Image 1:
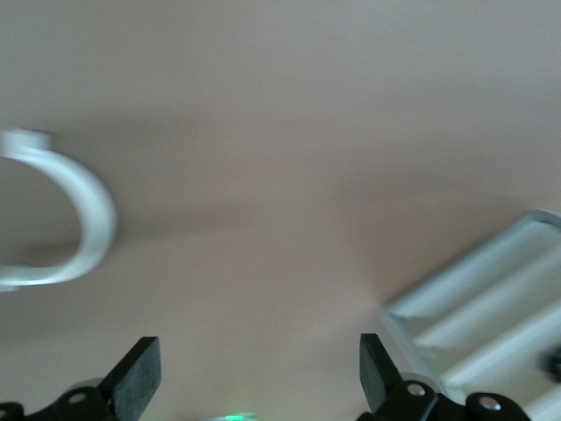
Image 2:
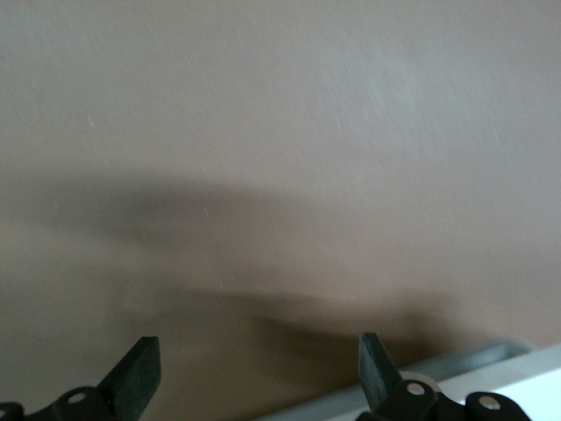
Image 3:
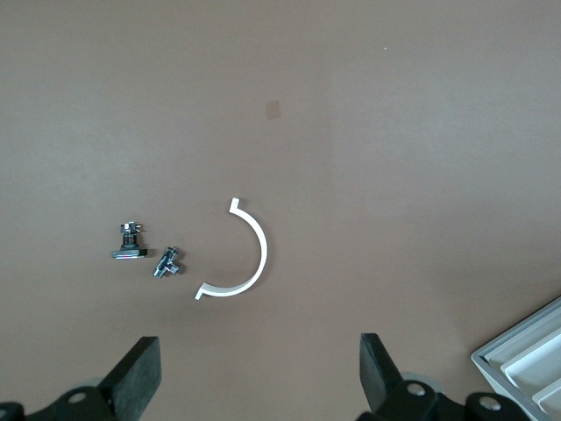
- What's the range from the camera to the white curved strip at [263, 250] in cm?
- About 60 centimeters from the camera.
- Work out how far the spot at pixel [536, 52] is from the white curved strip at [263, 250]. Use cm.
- My estimate is 57 centimeters.
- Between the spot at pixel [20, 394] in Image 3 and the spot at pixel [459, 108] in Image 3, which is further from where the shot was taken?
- My answer is the spot at pixel [20, 394] in Image 3.
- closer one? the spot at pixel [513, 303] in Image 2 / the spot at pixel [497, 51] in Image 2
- The spot at pixel [497, 51] in Image 2, it seems.
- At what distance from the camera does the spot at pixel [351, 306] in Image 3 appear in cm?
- It's roughly 62 centimeters from the lens.
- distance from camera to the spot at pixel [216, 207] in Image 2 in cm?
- 20 centimeters from the camera.
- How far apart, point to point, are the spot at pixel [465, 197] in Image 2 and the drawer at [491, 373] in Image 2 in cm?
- About 10 centimeters.
